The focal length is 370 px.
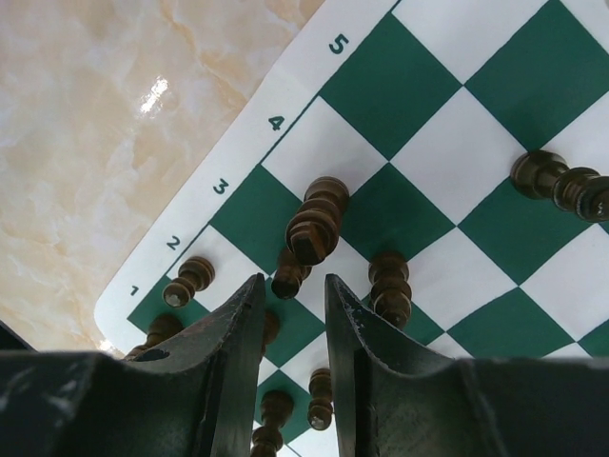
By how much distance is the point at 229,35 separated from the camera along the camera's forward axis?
140 millimetres

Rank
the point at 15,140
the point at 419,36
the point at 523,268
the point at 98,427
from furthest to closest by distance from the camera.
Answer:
the point at 15,140
the point at 523,268
the point at 419,36
the point at 98,427

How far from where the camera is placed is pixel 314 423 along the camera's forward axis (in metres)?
0.164

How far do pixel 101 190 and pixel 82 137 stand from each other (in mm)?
25

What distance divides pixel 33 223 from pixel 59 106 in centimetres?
6.3

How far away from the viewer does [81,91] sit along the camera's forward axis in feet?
0.517

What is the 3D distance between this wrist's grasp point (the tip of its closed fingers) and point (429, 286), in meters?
0.059

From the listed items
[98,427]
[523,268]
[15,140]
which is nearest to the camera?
[98,427]

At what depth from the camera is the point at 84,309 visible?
0.198 metres

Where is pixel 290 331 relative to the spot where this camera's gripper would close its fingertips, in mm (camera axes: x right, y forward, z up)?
(-3, 31, -28)

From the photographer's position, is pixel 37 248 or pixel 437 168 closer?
pixel 437 168

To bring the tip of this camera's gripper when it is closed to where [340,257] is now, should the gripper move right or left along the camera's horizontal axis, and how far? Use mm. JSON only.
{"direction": "right", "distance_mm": 19}

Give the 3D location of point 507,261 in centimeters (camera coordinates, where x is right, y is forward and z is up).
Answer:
(8.3, 15.0, -1.2)

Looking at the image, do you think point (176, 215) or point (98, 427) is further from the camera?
point (176, 215)

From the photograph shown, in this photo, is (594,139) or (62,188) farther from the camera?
(62,188)

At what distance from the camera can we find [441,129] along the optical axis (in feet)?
0.455

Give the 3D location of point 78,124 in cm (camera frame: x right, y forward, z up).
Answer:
(-10.0, 16.3, 4.7)

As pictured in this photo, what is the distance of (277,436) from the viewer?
0.568 feet

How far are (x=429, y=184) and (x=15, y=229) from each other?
0.660ft

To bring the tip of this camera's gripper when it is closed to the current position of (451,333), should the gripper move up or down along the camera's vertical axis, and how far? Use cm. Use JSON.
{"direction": "down", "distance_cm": 2.6}

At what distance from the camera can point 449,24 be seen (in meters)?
0.127

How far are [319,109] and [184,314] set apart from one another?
119 mm

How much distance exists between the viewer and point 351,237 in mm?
159

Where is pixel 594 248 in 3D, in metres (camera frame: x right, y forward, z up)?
(0.113, 0.144, -0.006)

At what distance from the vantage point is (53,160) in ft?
0.561

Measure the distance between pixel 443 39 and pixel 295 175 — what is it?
0.239 feet

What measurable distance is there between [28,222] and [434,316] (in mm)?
202
